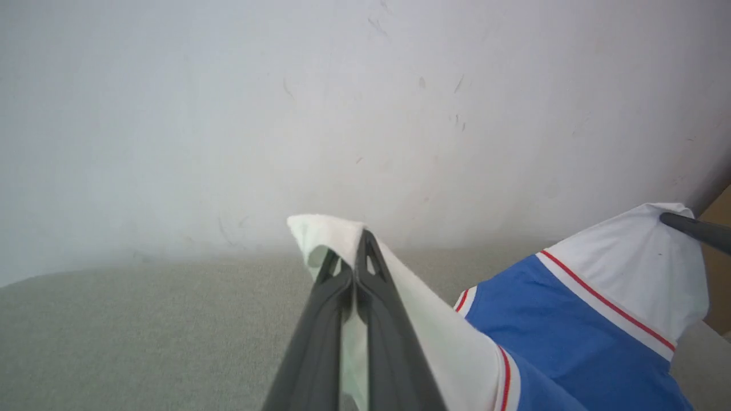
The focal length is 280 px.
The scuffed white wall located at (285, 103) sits 16 inches from the camera.
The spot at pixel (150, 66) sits 14 inches from the camera.
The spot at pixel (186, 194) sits 18 inches from the camera.
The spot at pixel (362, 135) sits 18 inches from the camera.
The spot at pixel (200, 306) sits 13 inches from the camera.
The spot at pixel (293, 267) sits 16 inches from the camera.
